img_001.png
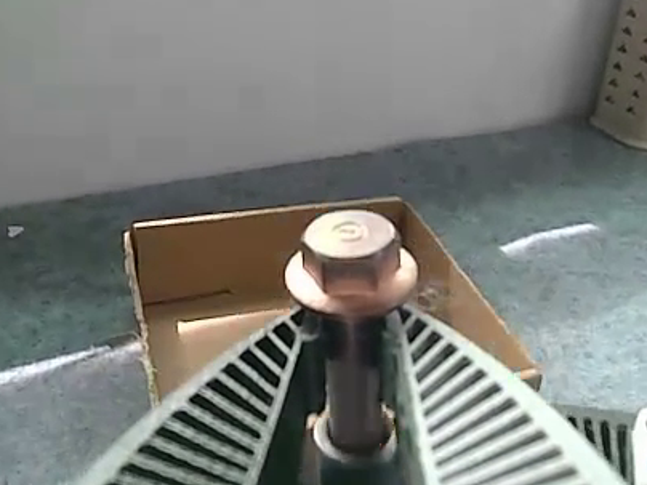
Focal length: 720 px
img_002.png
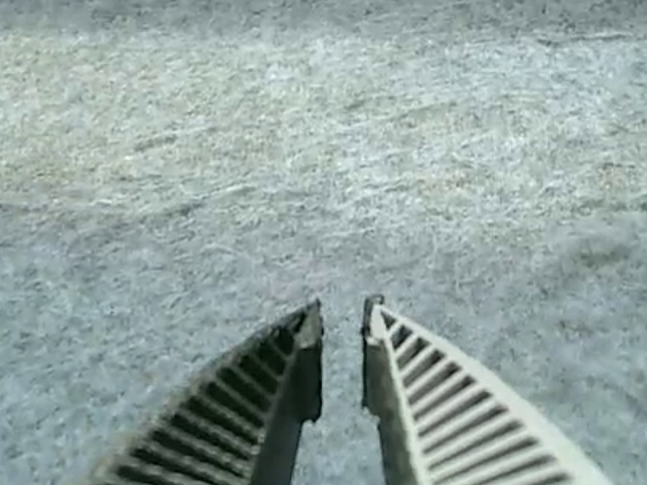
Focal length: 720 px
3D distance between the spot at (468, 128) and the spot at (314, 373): 11 centimeters.
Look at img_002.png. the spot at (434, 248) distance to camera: 19 centimeters.
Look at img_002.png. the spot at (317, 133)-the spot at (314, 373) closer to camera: The spot at (314, 373).
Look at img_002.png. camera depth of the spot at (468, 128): 21 centimeters.
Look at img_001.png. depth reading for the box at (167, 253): 39 centimeters.
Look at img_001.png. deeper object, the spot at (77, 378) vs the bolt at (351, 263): The spot at (77, 378).
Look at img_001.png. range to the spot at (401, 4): 52 centimeters.
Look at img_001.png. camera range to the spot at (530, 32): 58 centimeters.
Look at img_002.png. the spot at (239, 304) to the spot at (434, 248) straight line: 5 centimeters.
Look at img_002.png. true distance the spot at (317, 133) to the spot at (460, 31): 6 centimeters.
